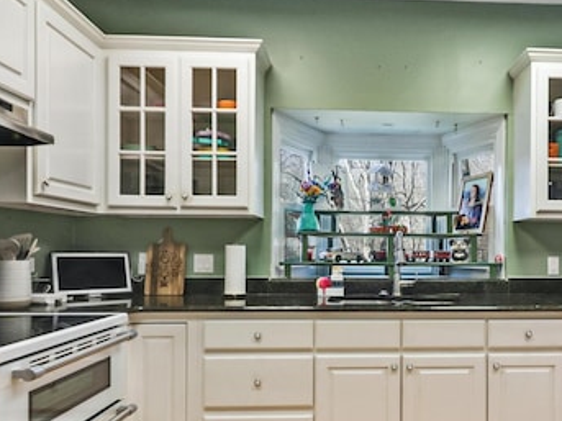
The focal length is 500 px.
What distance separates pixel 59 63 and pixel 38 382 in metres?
1.50

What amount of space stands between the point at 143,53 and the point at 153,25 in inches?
15.4

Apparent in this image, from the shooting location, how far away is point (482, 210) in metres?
2.91

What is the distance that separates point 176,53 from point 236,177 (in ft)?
2.31

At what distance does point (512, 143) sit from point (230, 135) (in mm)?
1624

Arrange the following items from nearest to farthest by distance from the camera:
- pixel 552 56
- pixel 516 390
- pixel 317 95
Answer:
pixel 516 390 → pixel 552 56 → pixel 317 95

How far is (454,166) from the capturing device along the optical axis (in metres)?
3.20

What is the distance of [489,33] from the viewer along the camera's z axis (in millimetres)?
2905

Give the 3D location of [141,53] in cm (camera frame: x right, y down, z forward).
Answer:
(-68, -79, 284)

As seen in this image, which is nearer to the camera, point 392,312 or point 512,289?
point 392,312

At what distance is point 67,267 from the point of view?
9.09 feet

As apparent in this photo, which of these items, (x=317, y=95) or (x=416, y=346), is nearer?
(x=416, y=346)

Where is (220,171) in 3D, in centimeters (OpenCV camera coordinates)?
(-30, -20, 277)

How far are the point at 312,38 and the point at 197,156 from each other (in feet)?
3.23

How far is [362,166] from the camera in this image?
3.29 m

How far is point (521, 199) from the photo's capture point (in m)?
2.66

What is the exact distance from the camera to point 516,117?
2784mm

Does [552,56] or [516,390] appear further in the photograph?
[552,56]

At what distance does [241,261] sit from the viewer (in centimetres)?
284

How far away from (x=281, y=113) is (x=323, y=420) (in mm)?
1771

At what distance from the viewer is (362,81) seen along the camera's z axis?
2.98m

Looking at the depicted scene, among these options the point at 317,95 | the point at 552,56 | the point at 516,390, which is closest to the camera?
the point at 516,390

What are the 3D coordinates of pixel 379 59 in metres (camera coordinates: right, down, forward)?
(0.59, -0.88, 2.98)
